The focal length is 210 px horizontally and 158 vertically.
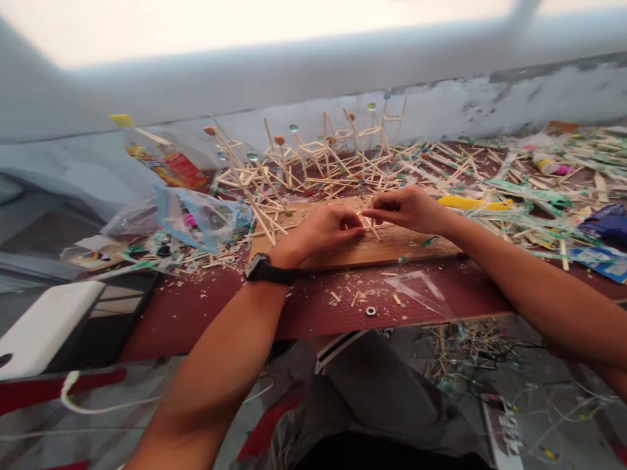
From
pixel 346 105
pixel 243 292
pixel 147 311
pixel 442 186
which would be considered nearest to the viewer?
pixel 243 292

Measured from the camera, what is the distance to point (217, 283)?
1.183 ft

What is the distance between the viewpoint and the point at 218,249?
0.41 m

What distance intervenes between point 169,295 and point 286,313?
0.20m

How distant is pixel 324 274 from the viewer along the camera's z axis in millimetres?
322

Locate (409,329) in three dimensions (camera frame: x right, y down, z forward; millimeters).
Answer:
(466, 609, 922)

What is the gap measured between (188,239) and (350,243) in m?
0.29

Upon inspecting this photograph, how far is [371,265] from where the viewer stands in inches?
12.16

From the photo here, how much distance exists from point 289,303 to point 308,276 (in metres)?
0.06

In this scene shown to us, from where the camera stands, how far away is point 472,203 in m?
0.32

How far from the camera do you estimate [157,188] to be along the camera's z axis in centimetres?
40.2

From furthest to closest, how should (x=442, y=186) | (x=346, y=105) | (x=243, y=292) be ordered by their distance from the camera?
(x=346, y=105)
(x=442, y=186)
(x=243, y=292)

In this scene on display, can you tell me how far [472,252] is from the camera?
0.23m

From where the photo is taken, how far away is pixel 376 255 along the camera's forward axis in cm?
30.0

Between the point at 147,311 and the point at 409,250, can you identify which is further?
the point at 147,311

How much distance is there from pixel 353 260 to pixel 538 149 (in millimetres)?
601

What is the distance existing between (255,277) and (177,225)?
10.52 inches

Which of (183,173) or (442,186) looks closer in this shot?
(442,186)

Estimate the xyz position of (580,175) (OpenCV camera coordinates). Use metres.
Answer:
(0.589, -0.177, 0.362)

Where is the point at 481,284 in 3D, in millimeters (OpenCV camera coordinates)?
(234, 93, 250)

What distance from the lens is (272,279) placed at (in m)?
0.26

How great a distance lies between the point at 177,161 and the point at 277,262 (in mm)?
472

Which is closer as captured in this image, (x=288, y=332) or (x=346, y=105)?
(x=288, y=332)
